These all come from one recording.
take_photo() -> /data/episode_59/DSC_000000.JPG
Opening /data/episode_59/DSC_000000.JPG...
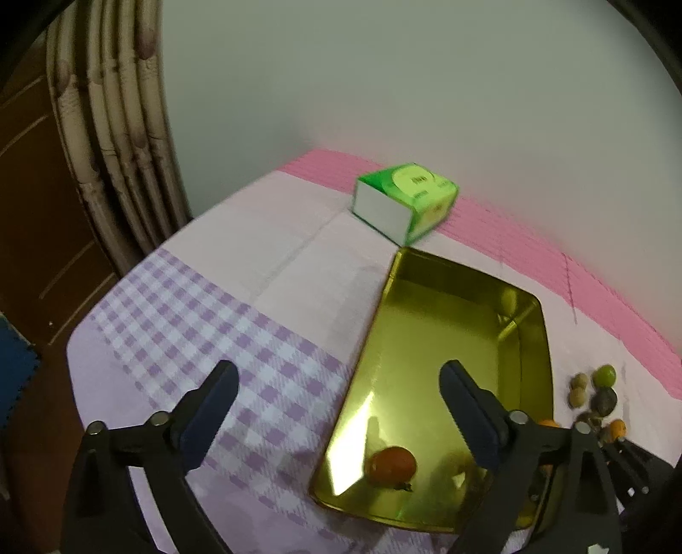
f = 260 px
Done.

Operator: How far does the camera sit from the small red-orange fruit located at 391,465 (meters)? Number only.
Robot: 0.144
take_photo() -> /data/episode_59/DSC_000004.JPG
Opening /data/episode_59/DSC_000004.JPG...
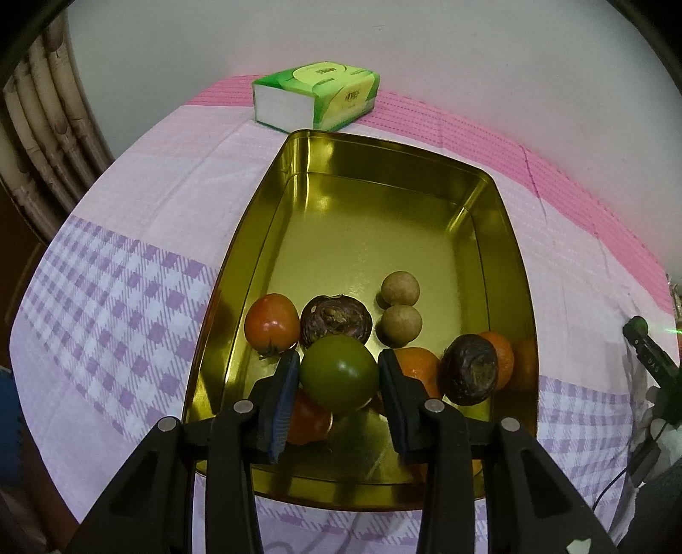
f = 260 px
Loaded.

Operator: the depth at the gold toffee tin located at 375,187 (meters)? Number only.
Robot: 0.219
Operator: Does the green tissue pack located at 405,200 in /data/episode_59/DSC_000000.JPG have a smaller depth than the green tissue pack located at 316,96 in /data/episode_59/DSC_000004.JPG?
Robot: No
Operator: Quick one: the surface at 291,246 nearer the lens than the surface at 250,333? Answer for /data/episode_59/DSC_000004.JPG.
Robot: No
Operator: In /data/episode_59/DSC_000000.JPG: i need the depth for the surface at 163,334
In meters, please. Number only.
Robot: 0.214
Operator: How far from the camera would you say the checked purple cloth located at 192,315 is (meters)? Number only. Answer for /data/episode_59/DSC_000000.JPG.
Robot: 0.232
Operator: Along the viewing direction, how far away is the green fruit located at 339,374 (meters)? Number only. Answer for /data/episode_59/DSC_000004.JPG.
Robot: 0.097
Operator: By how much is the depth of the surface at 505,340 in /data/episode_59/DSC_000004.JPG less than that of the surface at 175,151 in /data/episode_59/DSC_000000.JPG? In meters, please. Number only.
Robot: 0.633
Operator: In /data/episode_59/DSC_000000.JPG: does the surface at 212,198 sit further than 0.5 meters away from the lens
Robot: Yes
